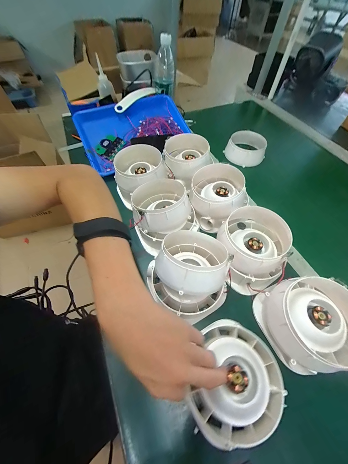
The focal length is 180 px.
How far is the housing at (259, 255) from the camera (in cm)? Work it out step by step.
Endpoints: (250, 205), (250, 295)
Real size ≈ 17.9 cm
Apparent size = 295 − 205 = 90 px
Distance from the camera = focal length × real size / apparent size = 180 × 17.9 / 90 = 35.8 cm
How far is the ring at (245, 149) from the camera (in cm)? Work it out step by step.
Endpoints: (223, 151), (265, 151)
Real size ≈ 14.1 cm
Apparent size = 265 − 223 = 42 px
Distance from the camera = focal length × real size / apparent size = 180 × 14.1 / 42 = 60.4 cm
